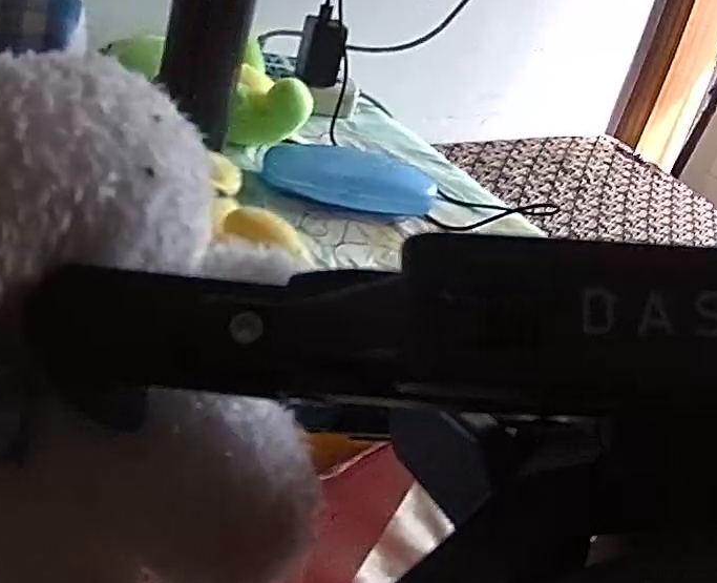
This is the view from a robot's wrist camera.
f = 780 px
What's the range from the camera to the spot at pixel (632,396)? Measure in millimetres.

95 mm

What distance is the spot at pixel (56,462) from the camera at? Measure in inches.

4.8 in

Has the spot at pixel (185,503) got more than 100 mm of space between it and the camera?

yes

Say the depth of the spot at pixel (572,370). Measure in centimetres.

9.6 cm

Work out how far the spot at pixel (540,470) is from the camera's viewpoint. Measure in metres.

0.098 m

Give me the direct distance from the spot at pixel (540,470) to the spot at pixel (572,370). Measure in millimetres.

13 mm

